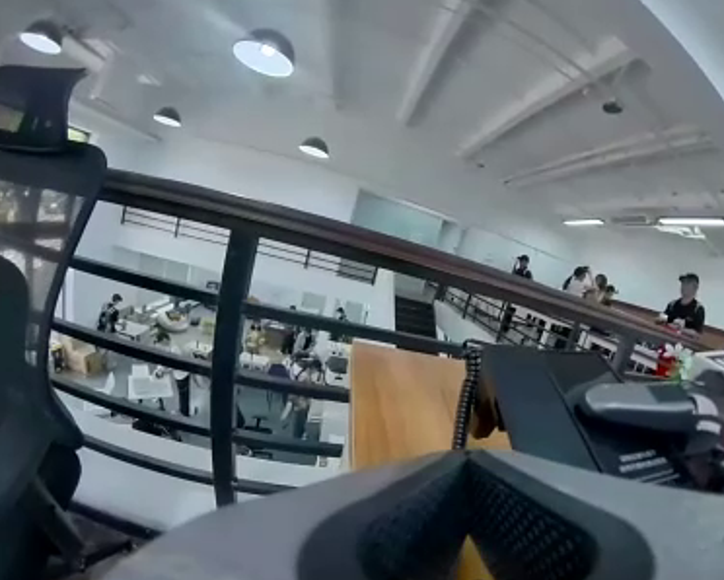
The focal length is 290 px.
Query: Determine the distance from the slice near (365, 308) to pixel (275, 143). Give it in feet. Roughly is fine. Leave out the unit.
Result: Not in view.
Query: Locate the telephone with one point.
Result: (608, 409)
